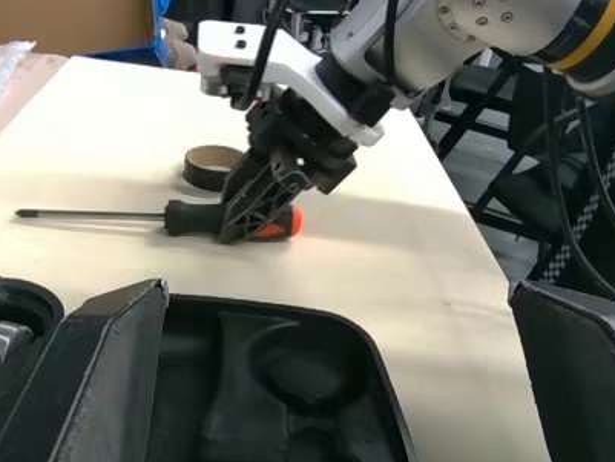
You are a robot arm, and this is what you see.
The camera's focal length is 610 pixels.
Out of the spot at <583, 356> and the spot at <410, 214>, the one further from the camera is the spot at <410, 214>.
From the lens, the spot at <255, 277> is about 370 millimeters away.
Ranking the spot at <513, 8> and the spot at <32, 418> by depth, the farther comes out as the spot at <513, 8>.
As for the spot at <462, 399> and the spot at <34, 378>, the farther away is the spot at <462, 399>.
The Euclidean distance from the spot at <255, 277> to the spot at <410, 214> measures 163 millimeters.
